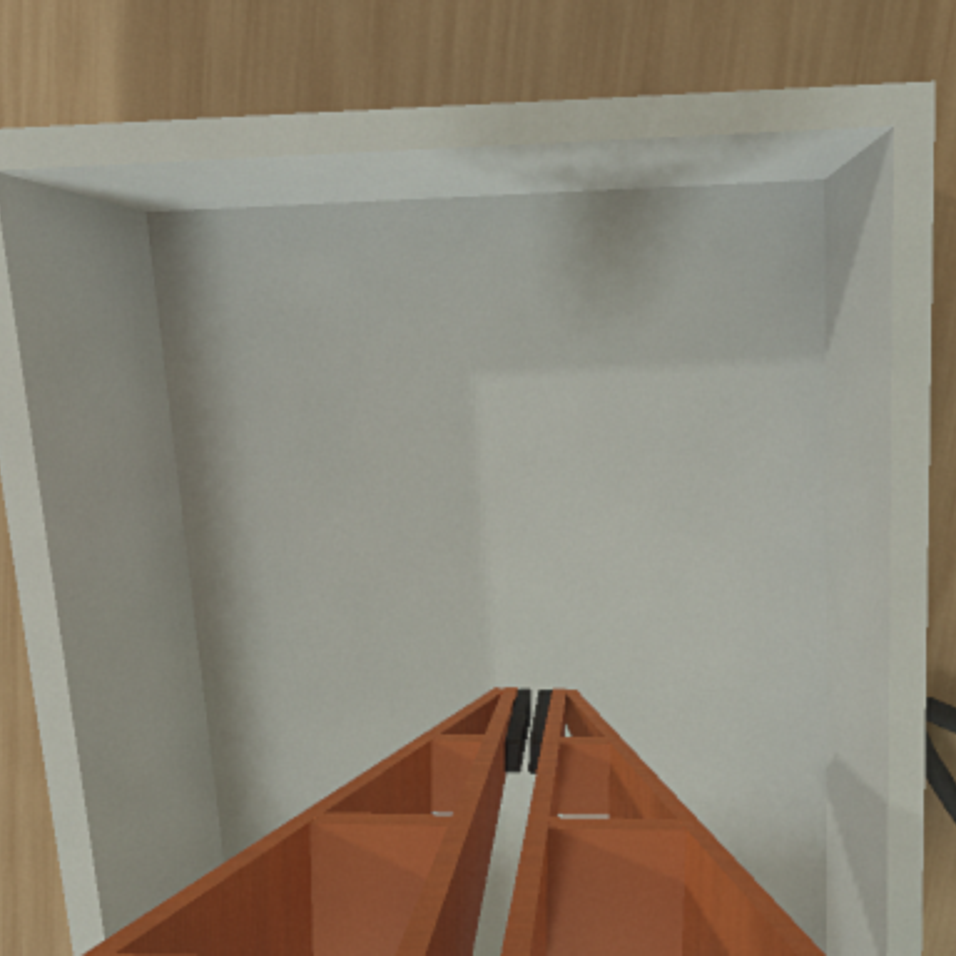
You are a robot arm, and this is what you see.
what sideways move puts the gripper in line with the tray at 471,466, in millimeters? Answer in JSON. Use signs: + is right. -> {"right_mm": -16}
Point 357,730: how do the jaws need to move on all three axes to get there, in millimeters? Answer in JSON. Use signs: + is right and up and forward. -> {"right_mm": -43, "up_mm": -24, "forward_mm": 44}
What side-to-side motion aligns the claw with point 461,220, in millimeters? Answer in JSON. Use signs: + is right. -> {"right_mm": -17}
Along the hand's up/down axis, how far is the tray at 471,466 from the gripper's pointing line, in millimeters? Answer in JSON. Use signs: + is up. -> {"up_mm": 35}
quick check: point 770,887 left or right of the tool tip
Answer in JSON. -> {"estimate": "right"}
Camera-to-tray at 471,466 range, in millimeters? Answer in JSON. -> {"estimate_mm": 185}
Where is point 770,887 vertically relative to where my hand is pointing, in the wrist camera image, in millimeters? Answer in JSON. Use signs: + is up. -> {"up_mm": -61}
